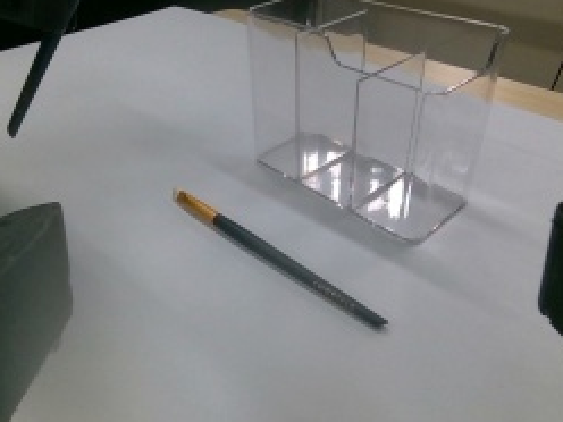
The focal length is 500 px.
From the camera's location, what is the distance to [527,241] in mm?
264

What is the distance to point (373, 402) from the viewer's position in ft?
0.63

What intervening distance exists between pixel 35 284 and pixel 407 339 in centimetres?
17.3

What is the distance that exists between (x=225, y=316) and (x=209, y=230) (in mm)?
64

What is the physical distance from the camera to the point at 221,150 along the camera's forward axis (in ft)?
1.14

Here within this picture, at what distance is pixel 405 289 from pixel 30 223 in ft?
0.63

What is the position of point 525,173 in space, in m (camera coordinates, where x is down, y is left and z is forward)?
(-0.024, -0.153, 0.316)

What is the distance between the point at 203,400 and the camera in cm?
19.2

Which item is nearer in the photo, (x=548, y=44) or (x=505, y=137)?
(x=505, y=137)

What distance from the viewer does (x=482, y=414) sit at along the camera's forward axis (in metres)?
0.19

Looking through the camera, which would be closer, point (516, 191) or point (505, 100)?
point (516, 191)

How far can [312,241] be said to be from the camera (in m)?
0.27

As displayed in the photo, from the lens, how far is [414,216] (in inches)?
9.96

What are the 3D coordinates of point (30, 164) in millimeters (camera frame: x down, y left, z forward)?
(-33, 175, 334)

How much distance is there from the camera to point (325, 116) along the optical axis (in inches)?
10.33

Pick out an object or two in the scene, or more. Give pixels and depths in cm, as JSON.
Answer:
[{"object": "holder", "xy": [373, 110], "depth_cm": 23.7}]

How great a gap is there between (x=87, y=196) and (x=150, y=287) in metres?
0.10

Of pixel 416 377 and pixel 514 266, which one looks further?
pixel 514 266
